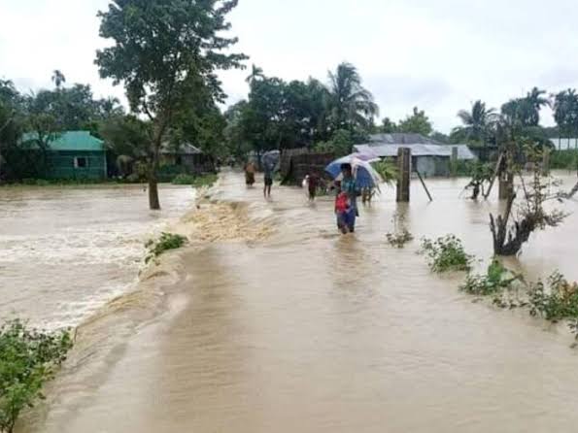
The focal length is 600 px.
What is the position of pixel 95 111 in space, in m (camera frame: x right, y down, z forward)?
(-24.01, -13.09, 74.65)

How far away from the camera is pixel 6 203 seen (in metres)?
28.5

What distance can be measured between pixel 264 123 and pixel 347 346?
4464 cm

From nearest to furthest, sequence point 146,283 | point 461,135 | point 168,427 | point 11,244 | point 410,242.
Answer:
point 168,427
point 146,283
point 410,242
point 11,244
point 461,135

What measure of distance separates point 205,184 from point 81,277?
27.6m

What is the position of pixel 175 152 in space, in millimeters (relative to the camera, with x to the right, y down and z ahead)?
(-9418, -5274, 49837)

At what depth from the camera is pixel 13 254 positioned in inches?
540

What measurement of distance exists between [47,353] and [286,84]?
145 ft

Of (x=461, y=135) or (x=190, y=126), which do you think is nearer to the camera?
(x=190, y=126)

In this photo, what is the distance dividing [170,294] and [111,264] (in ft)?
15.3

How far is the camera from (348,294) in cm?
780

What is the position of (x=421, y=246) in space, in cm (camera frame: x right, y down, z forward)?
(241, 54, 1100)

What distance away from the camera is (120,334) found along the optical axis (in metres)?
6.32

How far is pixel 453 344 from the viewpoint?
224 inches

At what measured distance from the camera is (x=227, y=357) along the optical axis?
219 inches

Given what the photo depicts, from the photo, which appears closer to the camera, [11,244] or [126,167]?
[11,244]

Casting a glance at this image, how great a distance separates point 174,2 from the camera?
22030 millimetres

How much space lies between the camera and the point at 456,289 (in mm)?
7720

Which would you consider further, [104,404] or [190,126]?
[190,126]

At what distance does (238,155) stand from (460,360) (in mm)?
69891

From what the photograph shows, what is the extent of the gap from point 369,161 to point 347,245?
10.4 m

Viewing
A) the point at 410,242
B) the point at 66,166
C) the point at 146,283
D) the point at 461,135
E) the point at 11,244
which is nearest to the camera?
the point at 146,283

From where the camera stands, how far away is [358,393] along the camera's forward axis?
4576 mm
